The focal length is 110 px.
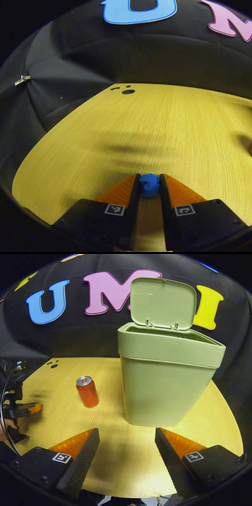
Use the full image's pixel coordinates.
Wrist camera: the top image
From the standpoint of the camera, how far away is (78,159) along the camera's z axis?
0.184 metres

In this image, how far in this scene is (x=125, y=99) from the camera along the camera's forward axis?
0.375m

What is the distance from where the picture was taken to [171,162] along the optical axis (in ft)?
0.500

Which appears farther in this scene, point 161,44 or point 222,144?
point 161,44

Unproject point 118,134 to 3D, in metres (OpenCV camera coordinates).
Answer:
(-0.016, 0.019, 0.226)

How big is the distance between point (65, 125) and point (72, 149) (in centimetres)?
12.0

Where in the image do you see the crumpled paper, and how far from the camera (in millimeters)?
(149, 185), 109 millimeters

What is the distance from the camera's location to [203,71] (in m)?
0.309

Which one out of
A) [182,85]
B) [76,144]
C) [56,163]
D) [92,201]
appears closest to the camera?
[92,201]

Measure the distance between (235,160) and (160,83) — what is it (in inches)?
17.59

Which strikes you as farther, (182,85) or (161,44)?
(182,85)

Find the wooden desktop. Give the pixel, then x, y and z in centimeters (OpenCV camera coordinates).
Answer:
[168, 129], at (8.7, 0.8, 21.6)

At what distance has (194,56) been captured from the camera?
27.7 cm

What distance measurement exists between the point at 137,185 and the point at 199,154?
121mm

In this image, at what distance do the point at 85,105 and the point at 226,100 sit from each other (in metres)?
0.552

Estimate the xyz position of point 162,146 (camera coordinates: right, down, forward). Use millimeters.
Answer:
(62, 41, 182)

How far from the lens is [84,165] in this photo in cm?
17.1

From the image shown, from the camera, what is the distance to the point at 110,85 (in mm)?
560

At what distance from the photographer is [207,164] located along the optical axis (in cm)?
13.1
